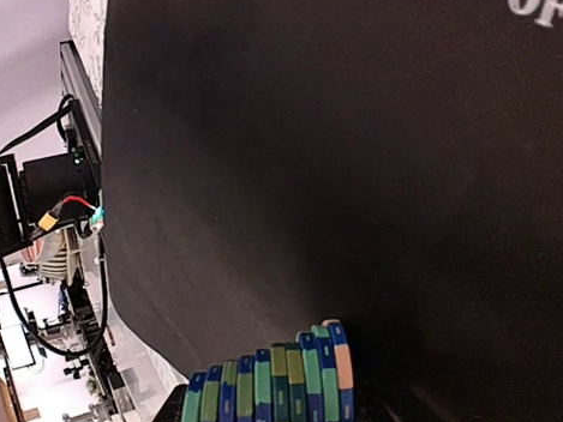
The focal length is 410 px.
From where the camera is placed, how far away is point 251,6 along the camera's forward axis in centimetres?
10.0

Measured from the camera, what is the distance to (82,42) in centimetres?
31.2

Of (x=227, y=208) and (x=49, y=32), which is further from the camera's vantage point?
(x=49, y=32)

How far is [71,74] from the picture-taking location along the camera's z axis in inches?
15.61

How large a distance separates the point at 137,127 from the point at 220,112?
0.07m

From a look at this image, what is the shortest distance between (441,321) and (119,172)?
0.17 m

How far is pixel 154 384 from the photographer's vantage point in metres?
0.36

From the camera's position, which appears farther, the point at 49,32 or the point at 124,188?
the point at 49,32

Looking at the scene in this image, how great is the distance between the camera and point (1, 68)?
1.330 feet

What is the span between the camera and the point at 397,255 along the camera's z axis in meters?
0.08

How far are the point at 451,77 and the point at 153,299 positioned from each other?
0.20m

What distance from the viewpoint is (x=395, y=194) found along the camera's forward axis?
79mm

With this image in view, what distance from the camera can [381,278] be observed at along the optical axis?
0.09 meters

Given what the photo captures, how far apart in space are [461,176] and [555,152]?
0.02 m

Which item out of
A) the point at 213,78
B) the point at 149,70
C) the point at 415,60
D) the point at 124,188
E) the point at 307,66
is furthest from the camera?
the point at 124,188

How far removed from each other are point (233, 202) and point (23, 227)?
0.27 metres

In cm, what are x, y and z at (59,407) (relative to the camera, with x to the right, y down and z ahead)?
(-189.1, 171.8, 289.5)

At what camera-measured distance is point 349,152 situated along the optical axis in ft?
0.28

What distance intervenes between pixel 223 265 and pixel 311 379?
8.0 centimetres

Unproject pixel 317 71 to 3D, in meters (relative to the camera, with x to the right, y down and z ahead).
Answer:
(0.008, -0.031, 0.088)

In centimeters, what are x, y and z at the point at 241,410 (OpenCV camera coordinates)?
(-0.7, 3.8, 7.1)

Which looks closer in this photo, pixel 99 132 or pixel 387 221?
pixel 387 221

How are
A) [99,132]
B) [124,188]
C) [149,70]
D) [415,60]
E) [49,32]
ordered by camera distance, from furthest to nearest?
[49,32]
[99,132]
[124,188]
[149,70]
[415,60]
